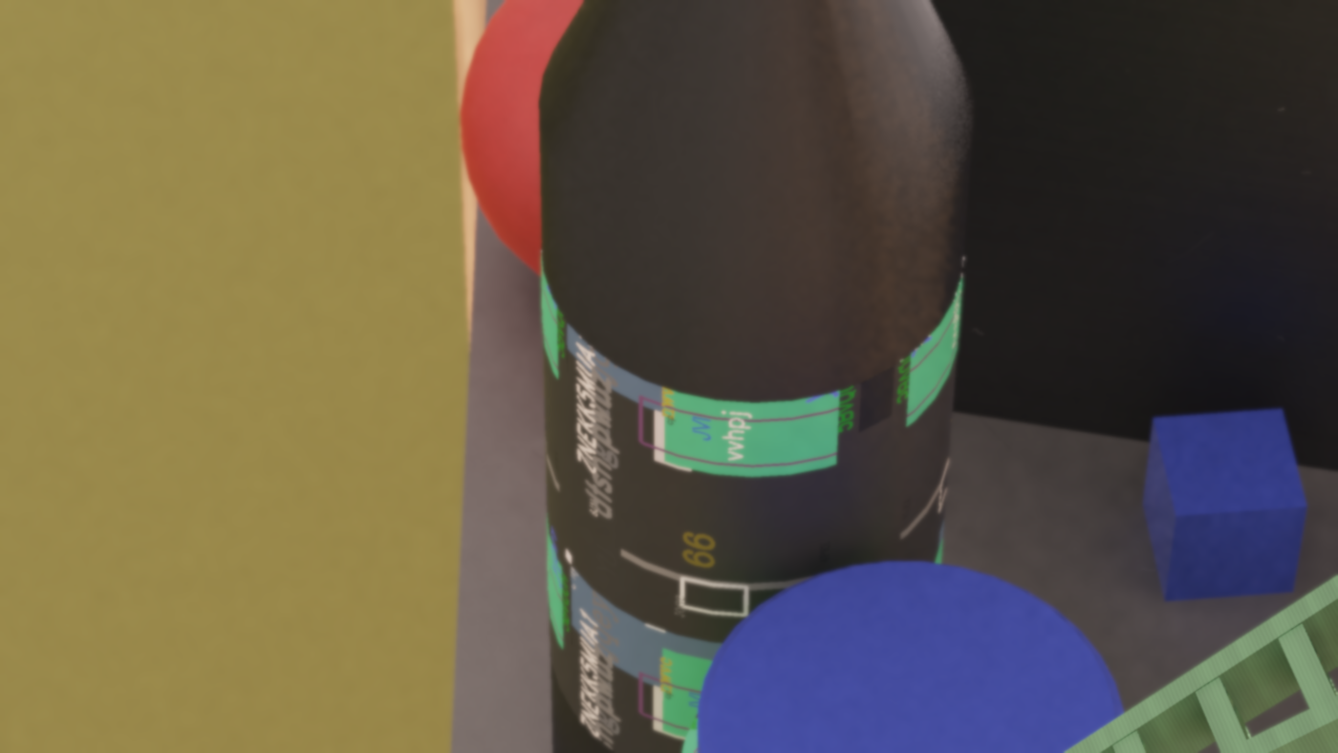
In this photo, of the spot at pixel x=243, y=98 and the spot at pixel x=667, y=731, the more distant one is the spot at pixel x=243, y=98.
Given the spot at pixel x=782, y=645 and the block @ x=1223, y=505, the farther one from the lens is the block @ x=1223, y=505.
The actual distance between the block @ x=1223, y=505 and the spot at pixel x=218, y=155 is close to 126.6 cm.
